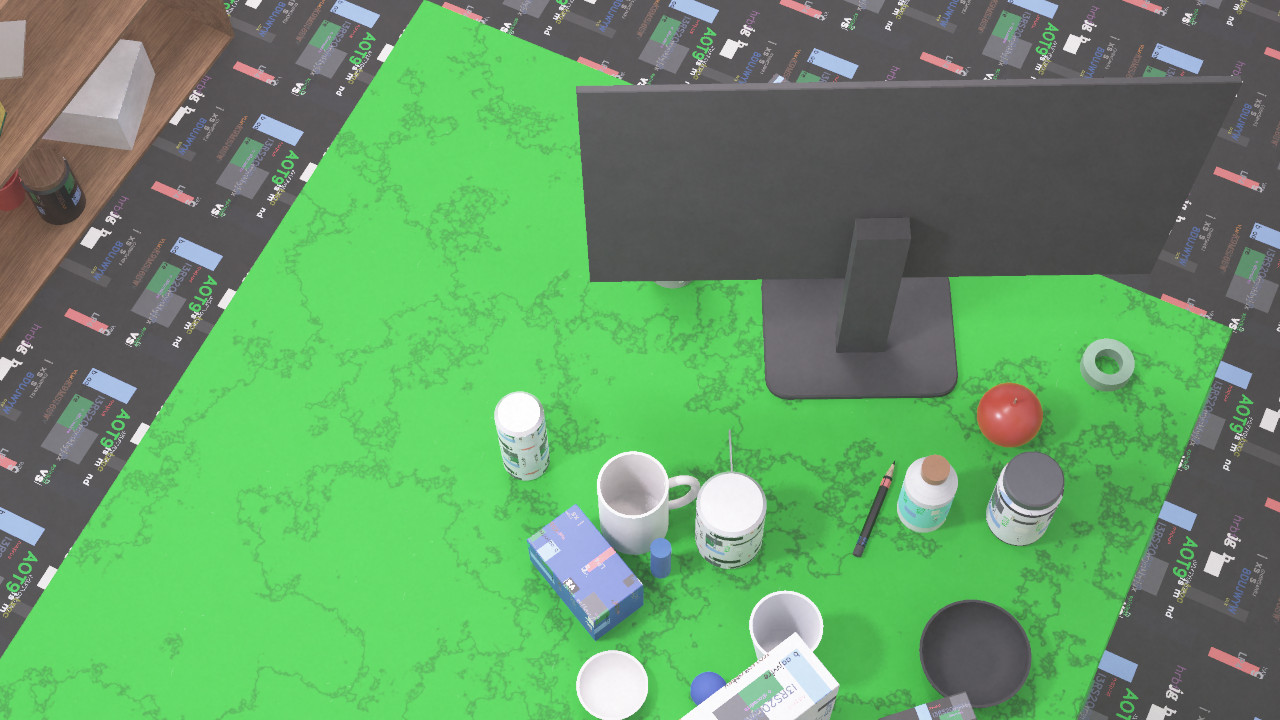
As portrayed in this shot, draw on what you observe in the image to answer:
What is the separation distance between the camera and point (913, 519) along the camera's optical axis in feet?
7.058

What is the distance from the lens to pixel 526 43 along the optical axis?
2.458 m

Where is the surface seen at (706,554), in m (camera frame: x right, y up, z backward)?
(0.072, -0.212, -2.144)

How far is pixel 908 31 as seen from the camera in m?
3.404

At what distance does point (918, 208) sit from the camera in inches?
79.25

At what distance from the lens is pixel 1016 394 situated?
7.137 ft

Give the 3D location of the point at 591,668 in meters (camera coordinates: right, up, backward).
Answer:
(-0.052, -0.329, -2.102)

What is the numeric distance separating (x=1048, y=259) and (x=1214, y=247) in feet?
3.975

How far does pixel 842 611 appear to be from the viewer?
2140 mm

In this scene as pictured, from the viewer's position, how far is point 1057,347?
227.2cm

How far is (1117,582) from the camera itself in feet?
7.056

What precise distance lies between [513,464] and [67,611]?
0.511m

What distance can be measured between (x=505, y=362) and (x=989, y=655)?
25.03 inches

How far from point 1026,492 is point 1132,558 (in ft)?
0.600

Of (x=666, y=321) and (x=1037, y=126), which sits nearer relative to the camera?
(x=1037, y=126)

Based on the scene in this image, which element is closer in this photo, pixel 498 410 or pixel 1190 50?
pixel 498 410
